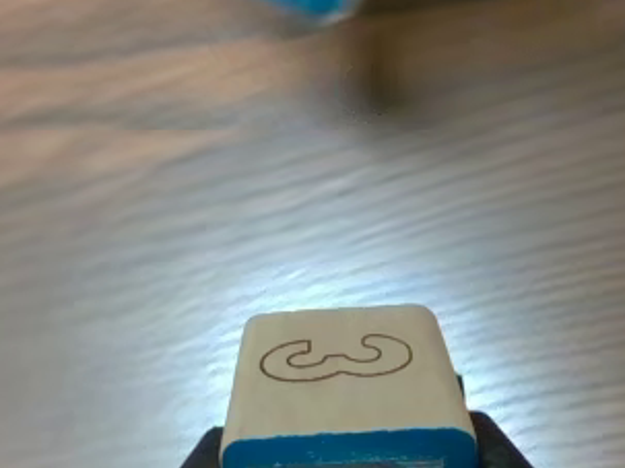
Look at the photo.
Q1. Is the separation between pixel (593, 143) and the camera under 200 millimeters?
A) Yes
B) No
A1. A

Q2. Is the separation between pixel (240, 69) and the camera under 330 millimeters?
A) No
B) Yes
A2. B

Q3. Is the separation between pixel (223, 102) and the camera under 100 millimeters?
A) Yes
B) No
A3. B

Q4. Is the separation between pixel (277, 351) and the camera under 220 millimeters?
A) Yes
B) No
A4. A

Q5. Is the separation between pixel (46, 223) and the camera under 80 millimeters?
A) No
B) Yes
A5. A

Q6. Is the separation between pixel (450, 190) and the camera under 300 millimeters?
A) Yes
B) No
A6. A

